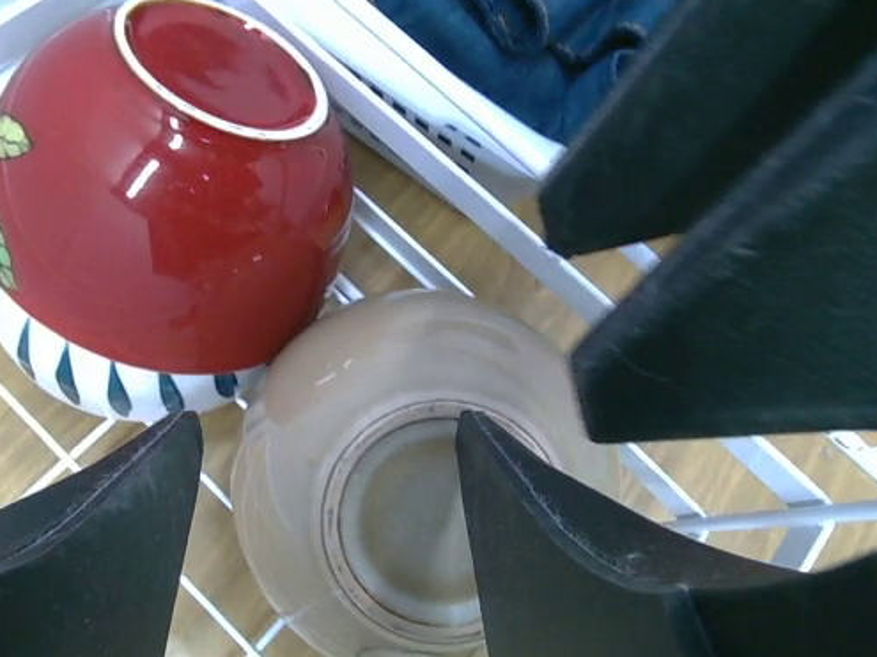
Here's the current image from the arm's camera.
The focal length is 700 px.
(1) Where is the red bowl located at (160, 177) left-right relative to the gripper fingers, and how far? In cm, please. A rough figure will do. Use a full sentence.
Solution: With respect to the gripper tips, the lateral displacement of the red bowl is 4 cm left.
(2) How much reach is still needed along the approach axis to get level with the red bowl? In cm, please. A rough figure will do. Use a full sentence.
Solution: Depth-wise, along the approach, the red bowl lies in front of the fingers by 6 cm.
